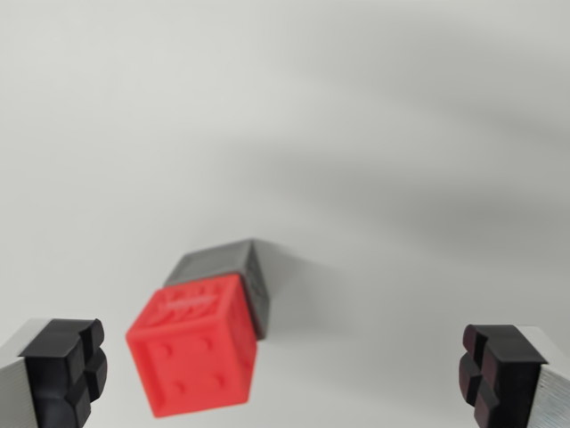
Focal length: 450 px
estimated width of the red soft cube at (192, 345):
7.2 centimetres.
spatial distance the grey cube at (236, 258) to the red soft cube at (192, 345):
7.7 centimetres.
